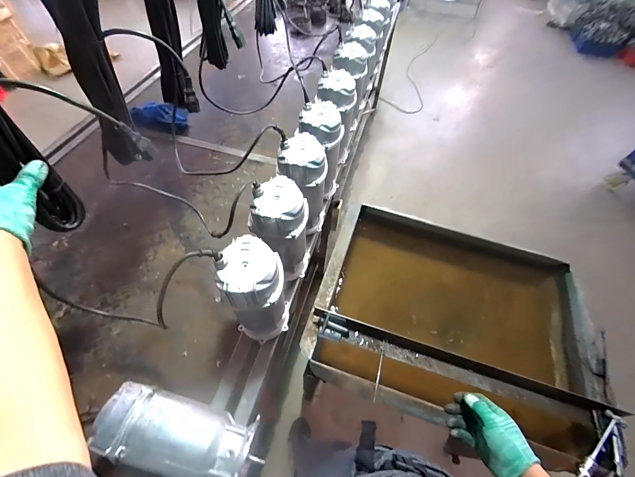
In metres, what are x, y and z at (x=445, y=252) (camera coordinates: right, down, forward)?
(0.471, 0.052, 1.047)

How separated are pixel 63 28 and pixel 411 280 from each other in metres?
1.047

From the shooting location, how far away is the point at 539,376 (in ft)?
2.949

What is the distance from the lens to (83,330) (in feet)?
2.394

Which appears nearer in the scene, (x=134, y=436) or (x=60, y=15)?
(x=60, y=15)

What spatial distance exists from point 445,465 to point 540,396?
0.657m

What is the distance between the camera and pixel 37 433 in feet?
0.747

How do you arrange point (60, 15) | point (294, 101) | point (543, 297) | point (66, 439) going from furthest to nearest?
point (294, 101)
point (543, 297)
point (60, 15)
point (66, 439)

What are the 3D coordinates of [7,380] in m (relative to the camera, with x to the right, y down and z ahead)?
(-0.265, 0.121, 0.243)

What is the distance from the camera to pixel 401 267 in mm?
1042

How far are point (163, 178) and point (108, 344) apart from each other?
643 mm

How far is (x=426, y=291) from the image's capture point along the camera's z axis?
1021mm

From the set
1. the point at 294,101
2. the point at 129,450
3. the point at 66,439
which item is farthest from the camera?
the point at 294,101

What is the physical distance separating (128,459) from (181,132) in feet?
3.712

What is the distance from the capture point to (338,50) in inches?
40.66

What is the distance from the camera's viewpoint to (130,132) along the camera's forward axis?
1.349ft

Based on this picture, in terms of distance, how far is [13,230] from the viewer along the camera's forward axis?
350mm

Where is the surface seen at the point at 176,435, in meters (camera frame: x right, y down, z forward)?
(-0.261, 0.365, 0.526)

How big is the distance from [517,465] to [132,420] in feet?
2.156

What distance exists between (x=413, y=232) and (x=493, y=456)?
0.713 m

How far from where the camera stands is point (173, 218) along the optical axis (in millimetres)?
948

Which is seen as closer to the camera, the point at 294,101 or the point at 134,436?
the point at 134,436

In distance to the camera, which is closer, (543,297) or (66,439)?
(66,439)
